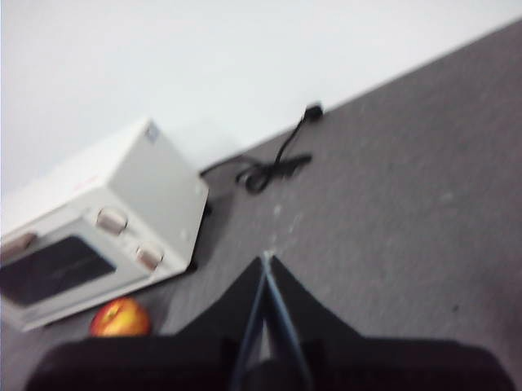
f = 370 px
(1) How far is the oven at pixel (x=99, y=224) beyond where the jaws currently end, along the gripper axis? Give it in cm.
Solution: About 31.0 cm.
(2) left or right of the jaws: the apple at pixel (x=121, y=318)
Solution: Pretty sure it's left.
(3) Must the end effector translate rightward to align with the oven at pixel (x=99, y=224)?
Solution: No.
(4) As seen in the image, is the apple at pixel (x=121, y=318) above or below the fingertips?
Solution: In the image, the apple at pixel (x=121, y=318) is below the fingertips.
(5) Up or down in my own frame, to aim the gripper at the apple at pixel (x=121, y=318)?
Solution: Go down.
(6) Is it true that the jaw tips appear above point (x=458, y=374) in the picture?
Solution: Yes.
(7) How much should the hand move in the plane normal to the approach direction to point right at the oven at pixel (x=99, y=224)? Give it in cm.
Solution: Shift 21.4 cm left and 13.4 cm down.
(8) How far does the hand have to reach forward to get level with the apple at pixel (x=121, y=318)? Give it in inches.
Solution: 10.6 in more.
